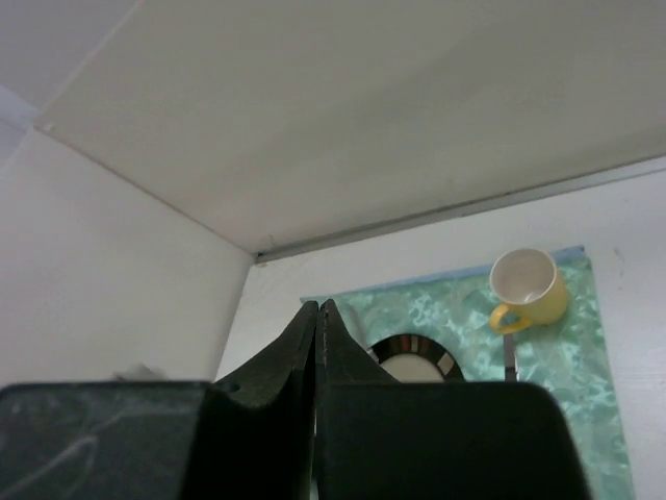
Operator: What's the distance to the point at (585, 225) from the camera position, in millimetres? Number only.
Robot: 594
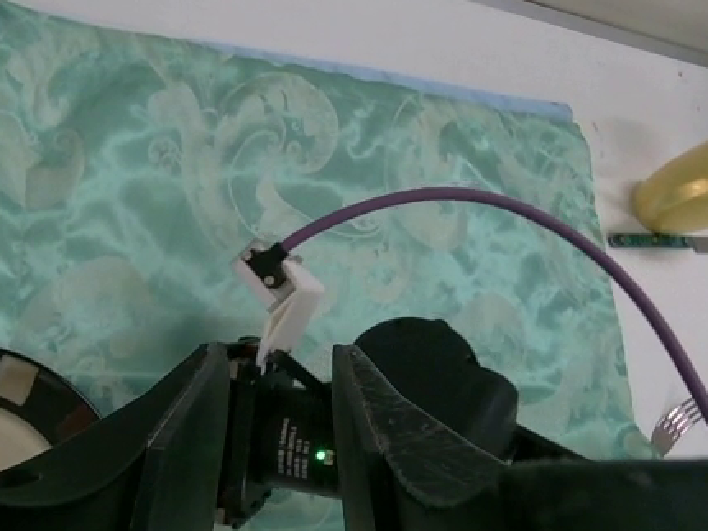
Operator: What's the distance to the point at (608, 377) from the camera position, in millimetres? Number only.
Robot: 604
